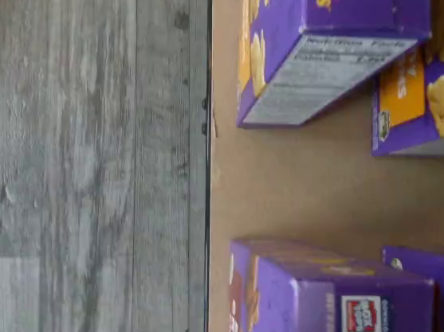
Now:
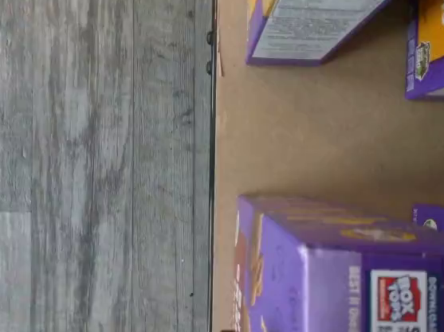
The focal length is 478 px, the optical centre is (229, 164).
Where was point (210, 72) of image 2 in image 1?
[205, 133]
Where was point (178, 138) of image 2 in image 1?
[174, 188]
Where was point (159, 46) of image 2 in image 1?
[158, 108]
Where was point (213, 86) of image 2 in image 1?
[208, 145]
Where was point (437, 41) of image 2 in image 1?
[394, 111]
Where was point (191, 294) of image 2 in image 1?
[186, 331]
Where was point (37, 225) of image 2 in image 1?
[46, 269]
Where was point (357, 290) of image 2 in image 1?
[332, 311]
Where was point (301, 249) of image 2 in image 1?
[292, 282]
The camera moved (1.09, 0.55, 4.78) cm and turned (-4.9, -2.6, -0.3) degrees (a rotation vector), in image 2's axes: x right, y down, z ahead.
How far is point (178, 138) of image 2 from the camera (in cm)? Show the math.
Match in image 1: (174, 188)
Lens distortion: small
Without the rotation = (174, 188) rotated by (4.9, 2.6, 0.3) degrees = (196, 147)
Shift in x = 196 - 178 = 18 px
Pixels from centre = 196 - 229 = -33 px
Depth = (focal length × move right - pixels from centre × move ahead) / shift = (478 × 1.09 - (-33) × 4.78) / 18 = (521.02 - (-157.74)) / 18 = 678.76 / 18 = 37.7 cm
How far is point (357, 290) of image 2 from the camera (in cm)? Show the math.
Match in image 1: (332, 311)
Lens distortion: small
Without the rotation = (332, 311) rotated by (4.9, 2.6, 0.3) degrees = (352, 269)
Shift in y = 269 - 290 = -21 px
Pixels from centre = 269 - 164 = 105 px
Depth = (focal length × move down - pixels from centre × move ahead) / shift = (478 × 0.55 - 105 × 4.78) / (-21) = (262.9 - 501.9) / (-21) = -239 / (-21) = 11.4 cm
